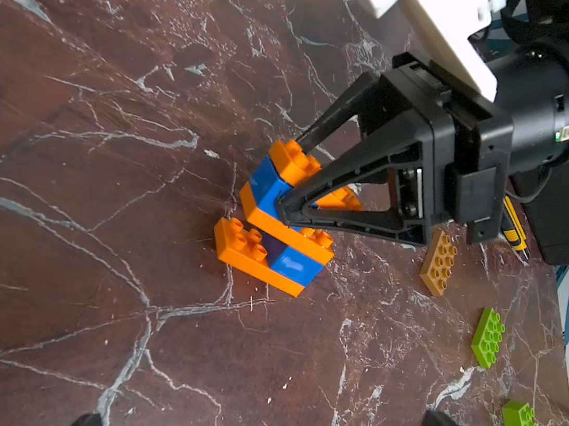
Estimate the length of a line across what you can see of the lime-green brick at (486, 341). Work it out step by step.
Real size: about 6.6 cm
Opposite edges: (479, 364), (496, 312)
Size in pixels = sqrt((496 - 479)^2 + (364 - 312)^2) = 55 px
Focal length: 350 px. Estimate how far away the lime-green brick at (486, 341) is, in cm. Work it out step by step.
Depth = focal length * real size / size in pixels = 350 * 6.6 / 55 = 42.0 cm
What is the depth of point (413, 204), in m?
0.17
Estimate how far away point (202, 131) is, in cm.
23.7
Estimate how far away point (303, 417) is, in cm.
24.6
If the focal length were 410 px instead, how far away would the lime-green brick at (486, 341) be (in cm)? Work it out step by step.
Depth = focal length * real size / size in pixels = 410 * 6.6 / 55 = 49.2 cm
